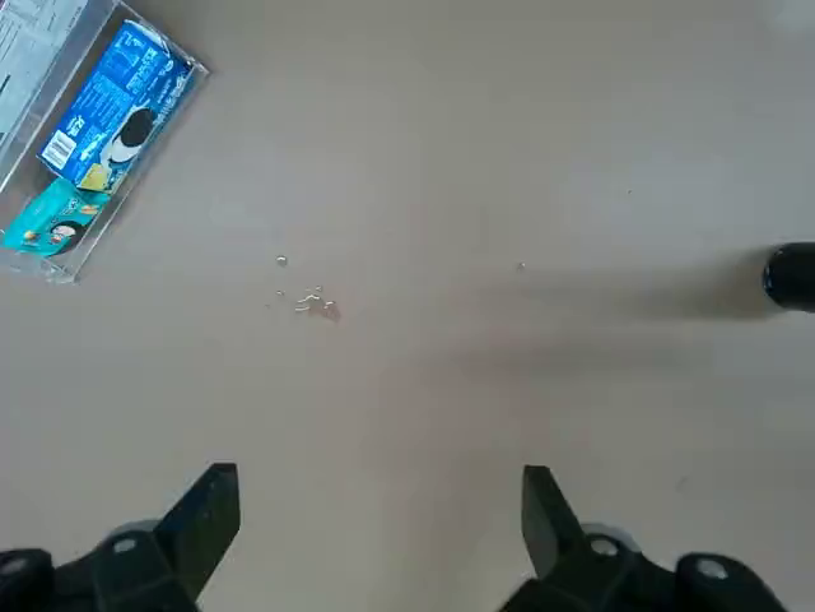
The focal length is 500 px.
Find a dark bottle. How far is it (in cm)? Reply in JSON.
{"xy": [791, 267], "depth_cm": 59.0}
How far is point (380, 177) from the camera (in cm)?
60.2
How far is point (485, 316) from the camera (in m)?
0.630
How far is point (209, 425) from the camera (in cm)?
64.5
